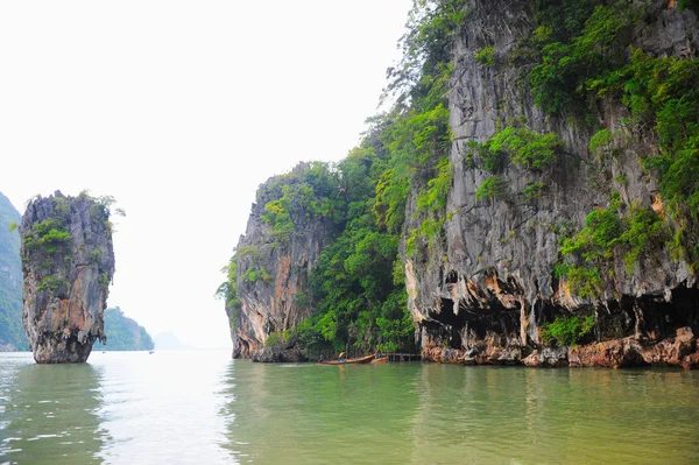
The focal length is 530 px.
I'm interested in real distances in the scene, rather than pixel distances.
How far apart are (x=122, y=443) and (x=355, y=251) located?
27.2m

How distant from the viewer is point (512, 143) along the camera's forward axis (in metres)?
20.5

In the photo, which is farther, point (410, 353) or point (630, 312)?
point (410, 353)

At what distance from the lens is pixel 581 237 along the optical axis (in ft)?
60.8

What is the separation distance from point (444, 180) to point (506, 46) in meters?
6.44

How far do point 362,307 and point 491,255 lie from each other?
46.8 feet

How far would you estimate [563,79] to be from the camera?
64.2 ft

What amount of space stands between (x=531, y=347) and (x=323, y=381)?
379 inches

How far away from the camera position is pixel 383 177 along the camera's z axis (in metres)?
37.7

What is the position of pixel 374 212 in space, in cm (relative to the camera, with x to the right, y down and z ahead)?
(174, -138, 3669)

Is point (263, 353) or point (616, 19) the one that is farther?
point (263, 353)

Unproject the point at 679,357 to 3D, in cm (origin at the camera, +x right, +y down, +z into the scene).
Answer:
(1053, 398, 1684)

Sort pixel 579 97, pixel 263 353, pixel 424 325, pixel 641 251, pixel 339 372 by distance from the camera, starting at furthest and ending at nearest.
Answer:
1. pixel 263 353
2. pixel 424 325
3. pixel 339 372
4. pixel 579 97
5. pixel 641 251

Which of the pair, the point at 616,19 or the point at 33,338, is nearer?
the point at 616,19

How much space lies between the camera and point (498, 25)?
23750 mm

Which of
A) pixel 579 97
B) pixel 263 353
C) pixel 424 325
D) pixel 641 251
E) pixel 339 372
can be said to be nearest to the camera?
pixel 641 251

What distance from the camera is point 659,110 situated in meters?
16.2

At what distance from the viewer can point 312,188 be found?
134ft

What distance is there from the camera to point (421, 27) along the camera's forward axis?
94.2 feet

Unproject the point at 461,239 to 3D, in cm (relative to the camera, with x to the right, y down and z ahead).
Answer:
(501, 31, 2352)

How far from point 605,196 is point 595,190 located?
1.48 feet

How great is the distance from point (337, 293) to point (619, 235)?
21366mm

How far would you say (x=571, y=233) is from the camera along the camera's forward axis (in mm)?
19797
